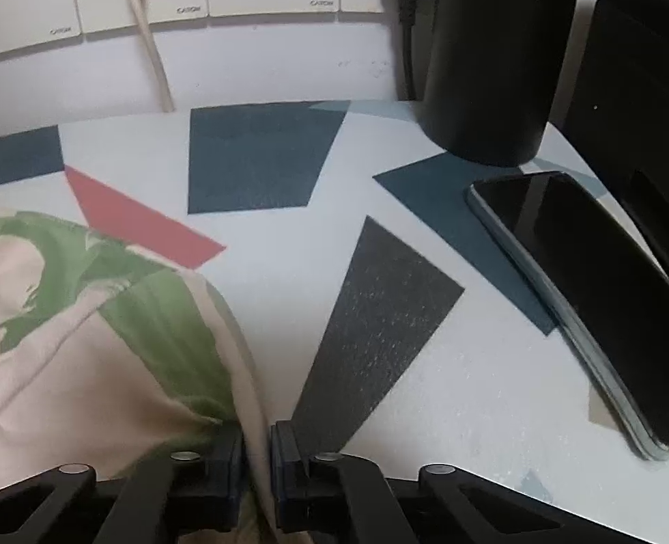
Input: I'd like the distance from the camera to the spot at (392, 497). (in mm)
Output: ~78 millimeters.
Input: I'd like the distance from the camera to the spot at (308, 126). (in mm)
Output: ~322 millimeters.
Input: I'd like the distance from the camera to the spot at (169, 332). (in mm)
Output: ~155 millimeters.
